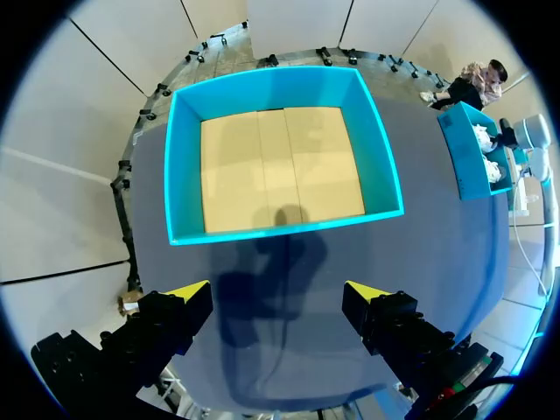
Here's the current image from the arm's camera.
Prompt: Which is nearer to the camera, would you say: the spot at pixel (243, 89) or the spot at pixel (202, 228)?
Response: the spot at pixel (243, 89)

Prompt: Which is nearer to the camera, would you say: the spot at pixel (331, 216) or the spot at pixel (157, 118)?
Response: the spot at pixel (331, 216)

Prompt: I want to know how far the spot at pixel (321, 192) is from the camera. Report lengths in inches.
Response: about 15.3 inches

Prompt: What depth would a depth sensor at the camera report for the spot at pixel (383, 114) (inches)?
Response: about 16.0 inches

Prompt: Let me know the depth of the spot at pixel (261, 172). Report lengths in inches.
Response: about 15.4 inches

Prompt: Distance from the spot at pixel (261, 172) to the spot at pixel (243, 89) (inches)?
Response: about 7.3 inches

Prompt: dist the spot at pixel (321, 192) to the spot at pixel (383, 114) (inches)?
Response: about 12.4 inches

